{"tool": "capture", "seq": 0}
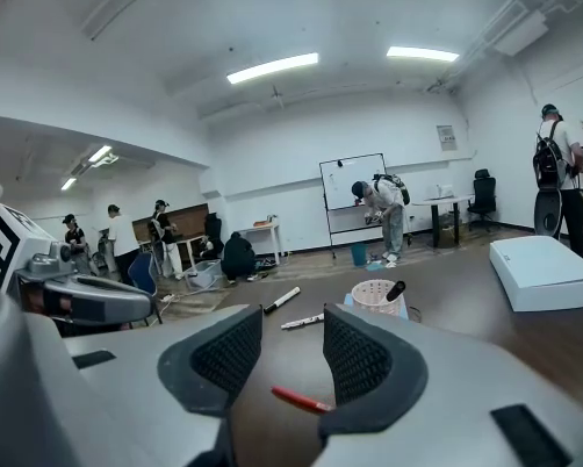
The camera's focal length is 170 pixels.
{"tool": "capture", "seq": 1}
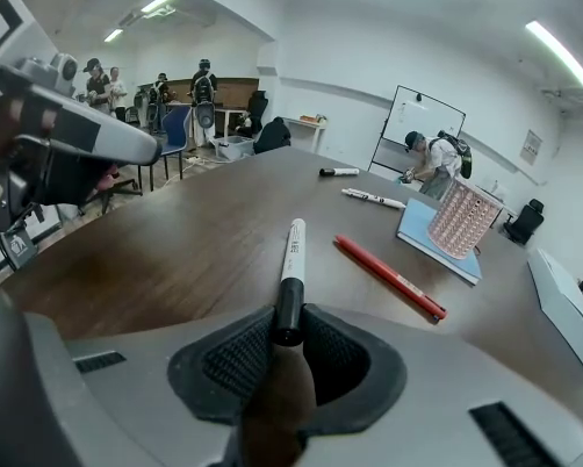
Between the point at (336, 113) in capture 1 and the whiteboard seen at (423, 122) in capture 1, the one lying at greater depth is the point at (336, 113) in capture 1.
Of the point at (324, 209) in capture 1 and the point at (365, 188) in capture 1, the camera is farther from the point at (365, 188) in capture 1.
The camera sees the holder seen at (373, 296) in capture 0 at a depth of 0.32 m.
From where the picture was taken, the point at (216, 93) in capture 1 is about 3.23 m away.
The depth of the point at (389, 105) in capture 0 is 2.76 m.
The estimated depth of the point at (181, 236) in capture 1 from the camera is 0.17 m.
